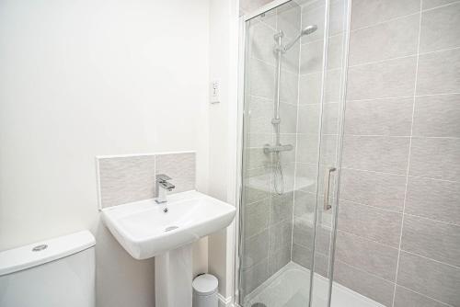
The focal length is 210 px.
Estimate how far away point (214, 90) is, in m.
1.40
